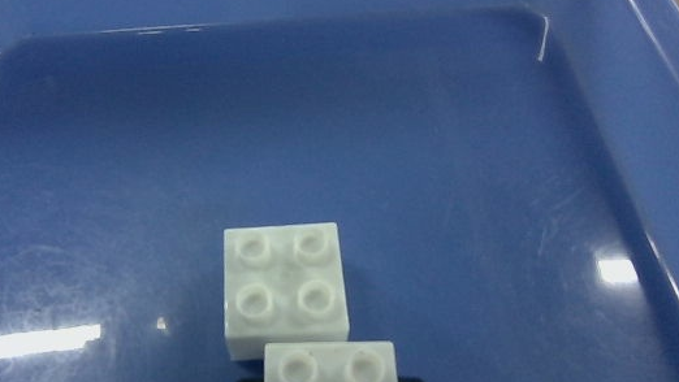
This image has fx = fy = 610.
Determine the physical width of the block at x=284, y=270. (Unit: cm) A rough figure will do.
3 cm
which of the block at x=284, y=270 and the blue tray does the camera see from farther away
The blue tray
